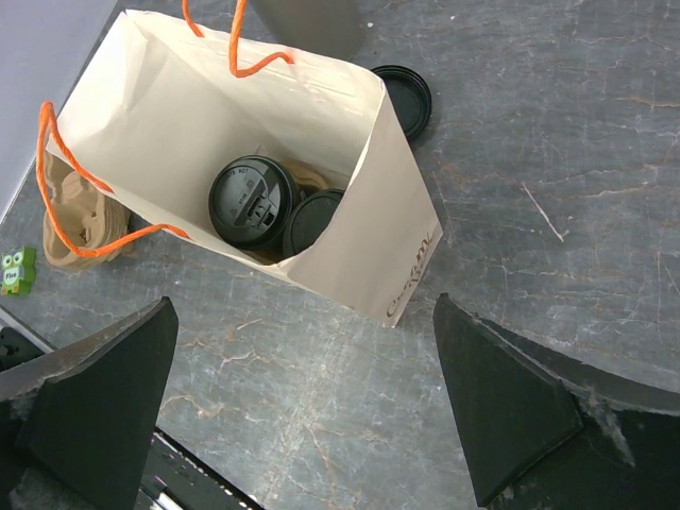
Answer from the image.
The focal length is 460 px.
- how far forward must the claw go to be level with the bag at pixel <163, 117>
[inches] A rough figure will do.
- 10 in
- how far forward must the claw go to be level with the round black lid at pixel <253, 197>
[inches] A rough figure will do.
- 9 in
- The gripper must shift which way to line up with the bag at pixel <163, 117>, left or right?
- left
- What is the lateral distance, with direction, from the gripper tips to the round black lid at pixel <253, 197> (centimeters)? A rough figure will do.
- left by 5 cm
